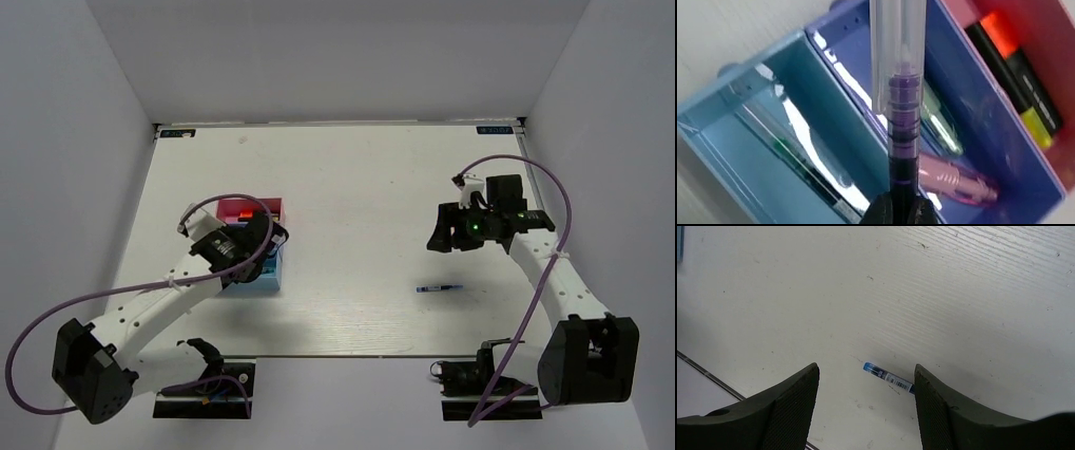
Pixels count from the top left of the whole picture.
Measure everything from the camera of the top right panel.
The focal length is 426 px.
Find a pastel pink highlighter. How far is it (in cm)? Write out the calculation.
Pixel: (956, 183)
Edges: (950, 198), (962, 167)
Size in pixels = sqrt((962 - 950)^2 + (198 - 167)^2) = 33 px
Actual size ≈ 2.3 cm
Depth = focal length * actual size / size in pixels = 426 * 2.3 / 33 = 29.7 cm
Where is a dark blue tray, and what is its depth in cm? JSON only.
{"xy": [961, 95], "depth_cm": 27.8}
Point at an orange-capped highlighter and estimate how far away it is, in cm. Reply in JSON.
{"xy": [999, 32], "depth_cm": 30.8}
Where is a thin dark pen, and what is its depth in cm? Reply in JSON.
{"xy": [816, 178], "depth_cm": 27.4}
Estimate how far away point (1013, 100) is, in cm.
30.2
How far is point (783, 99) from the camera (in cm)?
26.9
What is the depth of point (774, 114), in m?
0.27
